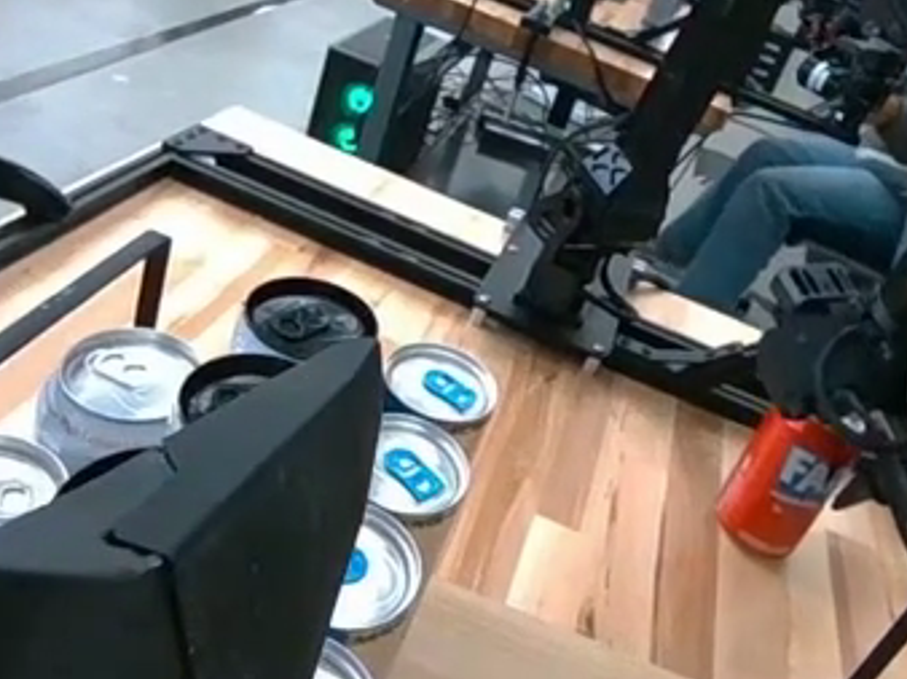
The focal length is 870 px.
Operator: how far ahead along the gripper direction is the black-topped can at [304, 315]
Robot: The black-topped can at [304, 315]: 8.9 in.
Operator: What is the separation between the fingertips and the blue pull-tab at [403, 465]?
Robot: roughly 9.5 in
Operator: How far should the hand move laterally to line up with the black-topped can at [304, 315]?
Robot: Probably 4.4 in left.
